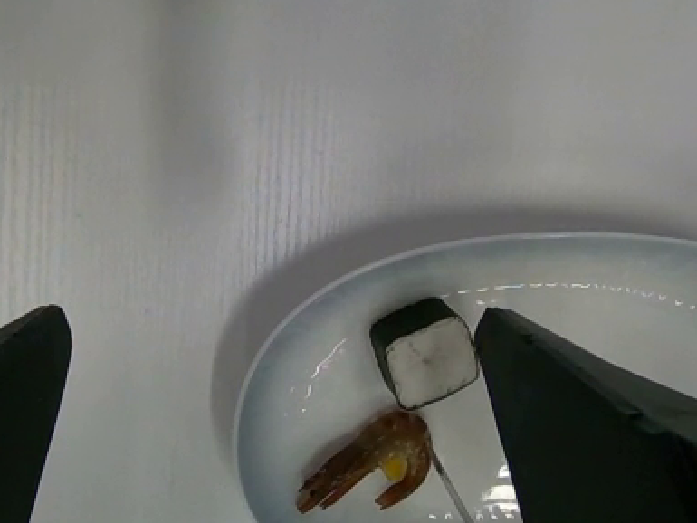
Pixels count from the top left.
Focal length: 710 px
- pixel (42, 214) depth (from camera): 296 mm
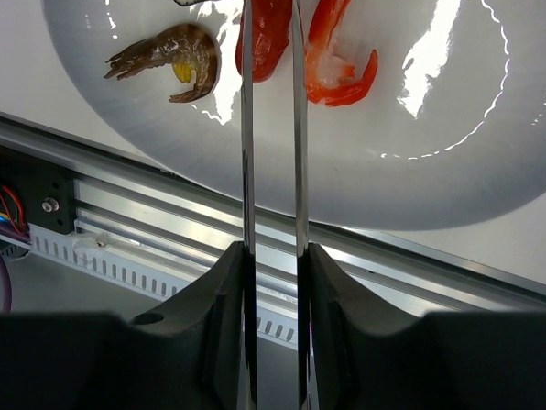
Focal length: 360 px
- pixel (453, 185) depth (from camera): 219 mm
